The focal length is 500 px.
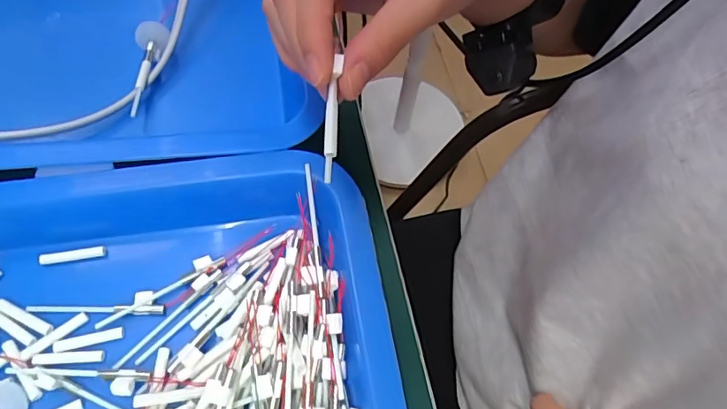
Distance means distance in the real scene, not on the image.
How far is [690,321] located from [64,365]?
293 millimetres

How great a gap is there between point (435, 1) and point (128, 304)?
0.197 meters

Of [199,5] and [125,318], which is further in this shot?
[199,5]

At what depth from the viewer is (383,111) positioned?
3.967 ft

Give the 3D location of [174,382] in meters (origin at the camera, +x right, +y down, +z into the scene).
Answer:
(-0.083, 0.077, 0.219)

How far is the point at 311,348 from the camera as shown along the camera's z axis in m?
0.215

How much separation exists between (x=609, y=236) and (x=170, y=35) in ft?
0.915

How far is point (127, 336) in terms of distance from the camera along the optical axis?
0.758 ft

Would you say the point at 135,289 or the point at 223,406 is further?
the point at 135,289

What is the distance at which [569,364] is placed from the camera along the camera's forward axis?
1.134ft

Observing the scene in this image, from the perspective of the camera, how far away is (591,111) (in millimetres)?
334

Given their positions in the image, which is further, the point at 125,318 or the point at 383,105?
the point at 383,105

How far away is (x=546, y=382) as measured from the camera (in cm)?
35.9

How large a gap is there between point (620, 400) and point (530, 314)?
2.71 inches

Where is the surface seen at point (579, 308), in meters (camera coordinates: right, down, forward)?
(0.132, 0.063, 0.319)

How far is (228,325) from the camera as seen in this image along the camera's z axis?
0.235 metres

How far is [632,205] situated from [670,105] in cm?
5.3

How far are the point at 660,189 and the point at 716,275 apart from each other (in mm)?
43

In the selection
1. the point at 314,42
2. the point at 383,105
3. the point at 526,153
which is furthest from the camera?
the point at 383,105

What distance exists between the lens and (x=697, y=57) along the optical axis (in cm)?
23.5

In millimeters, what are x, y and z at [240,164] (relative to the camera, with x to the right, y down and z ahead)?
(-62, -20, 246)

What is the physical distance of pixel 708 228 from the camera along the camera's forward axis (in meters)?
0.229

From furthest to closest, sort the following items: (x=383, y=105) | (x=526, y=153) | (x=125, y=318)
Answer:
(x=383, y=105) → (x=526, y=153) → (x=125, y=318)
